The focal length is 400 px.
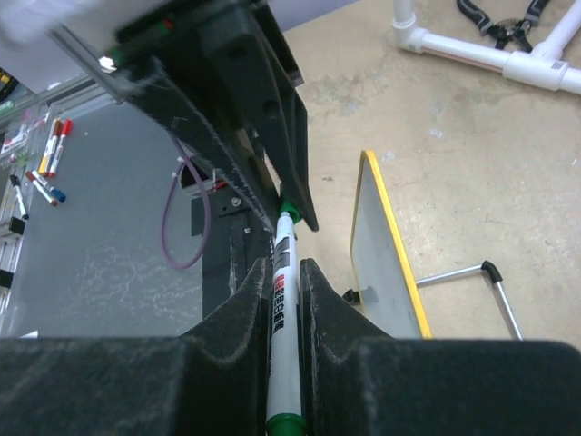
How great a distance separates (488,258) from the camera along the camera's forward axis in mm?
437

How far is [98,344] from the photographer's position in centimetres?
3.6

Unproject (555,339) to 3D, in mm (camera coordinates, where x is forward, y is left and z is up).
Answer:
(383, -261, -120)

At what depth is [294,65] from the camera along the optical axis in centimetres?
23.0

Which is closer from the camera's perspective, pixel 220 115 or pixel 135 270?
pixel 220 115

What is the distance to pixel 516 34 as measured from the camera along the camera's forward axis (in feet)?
1.760

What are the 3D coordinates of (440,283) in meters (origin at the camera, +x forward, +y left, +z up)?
(0.445, -0.170, -0.075)

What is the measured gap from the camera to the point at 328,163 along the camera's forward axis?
57.2 centimetres

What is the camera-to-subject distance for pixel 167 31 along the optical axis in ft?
0.516

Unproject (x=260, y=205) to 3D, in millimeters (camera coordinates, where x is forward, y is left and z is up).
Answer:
(219, 17, 7)

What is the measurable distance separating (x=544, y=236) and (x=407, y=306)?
26.9cm

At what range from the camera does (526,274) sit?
1.365ft

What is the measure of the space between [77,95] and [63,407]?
1026 millimetres

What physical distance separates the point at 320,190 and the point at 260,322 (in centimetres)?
45.4

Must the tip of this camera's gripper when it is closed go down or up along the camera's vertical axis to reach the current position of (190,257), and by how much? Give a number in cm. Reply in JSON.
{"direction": "down", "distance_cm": 3.0}

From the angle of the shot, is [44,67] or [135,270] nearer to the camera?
[135,270]

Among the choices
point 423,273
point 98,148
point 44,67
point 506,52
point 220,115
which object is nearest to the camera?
point 220,115

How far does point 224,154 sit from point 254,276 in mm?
81

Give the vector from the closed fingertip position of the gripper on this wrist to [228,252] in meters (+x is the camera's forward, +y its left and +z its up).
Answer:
(0.411, 0.086, -0.021)

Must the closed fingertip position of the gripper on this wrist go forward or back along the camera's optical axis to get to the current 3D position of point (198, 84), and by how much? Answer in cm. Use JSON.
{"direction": "forward", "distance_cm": 3.8}

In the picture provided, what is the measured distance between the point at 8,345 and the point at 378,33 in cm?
70.5

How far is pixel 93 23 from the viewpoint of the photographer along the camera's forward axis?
151mm

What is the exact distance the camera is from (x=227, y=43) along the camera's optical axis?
15.5 cm

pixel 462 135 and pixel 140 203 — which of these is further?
pixel 140 203

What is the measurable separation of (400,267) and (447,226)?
0.822 ft

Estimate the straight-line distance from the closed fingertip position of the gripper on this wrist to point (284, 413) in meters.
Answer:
0.066

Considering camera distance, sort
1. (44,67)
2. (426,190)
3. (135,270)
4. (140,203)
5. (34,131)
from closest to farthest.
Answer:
(426,190), (135,270), (140,203), (34,131), (44,67)
